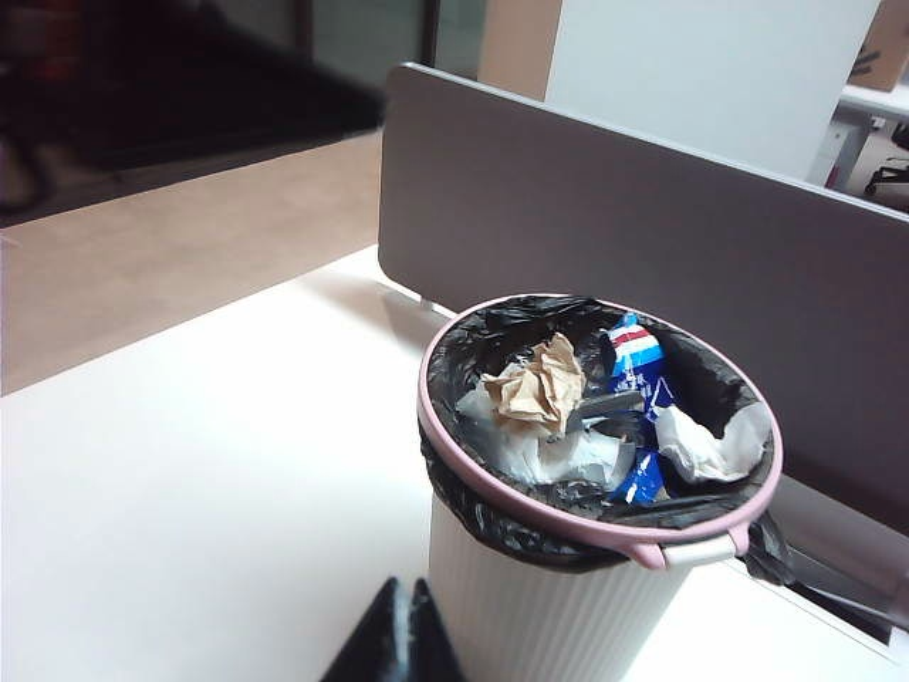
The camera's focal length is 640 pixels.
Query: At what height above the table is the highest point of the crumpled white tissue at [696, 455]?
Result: 0.282 metres
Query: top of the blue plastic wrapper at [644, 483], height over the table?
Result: 0.250 metres
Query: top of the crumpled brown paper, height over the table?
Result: 0.287 metres
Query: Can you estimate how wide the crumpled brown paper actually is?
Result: 0.050 metres
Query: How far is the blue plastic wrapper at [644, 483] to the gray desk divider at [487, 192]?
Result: 0.520 metres
